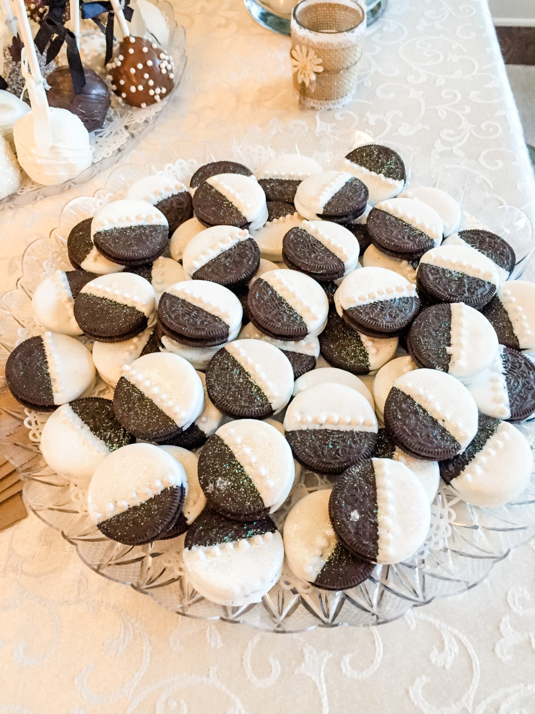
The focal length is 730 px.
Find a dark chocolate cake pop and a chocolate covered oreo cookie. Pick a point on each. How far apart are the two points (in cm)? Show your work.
Dark chocolate cake pop: at (140, 72), depth ≈ 46.8 cm
Chocolate covered oreo cookie: at (380, 511), depth ≈ 31.2 cm
Difference across the image ≈ 28.0 cm
Depth difference = 46.8 - 31.2 = 15.6 cm
Straight-line distance = √(difference across the image² + depth difference²) = √(28.0² + 15.6²) = 32.1 cm
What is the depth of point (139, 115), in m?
0.484
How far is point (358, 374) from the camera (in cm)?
36.7
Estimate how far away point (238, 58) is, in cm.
53.6
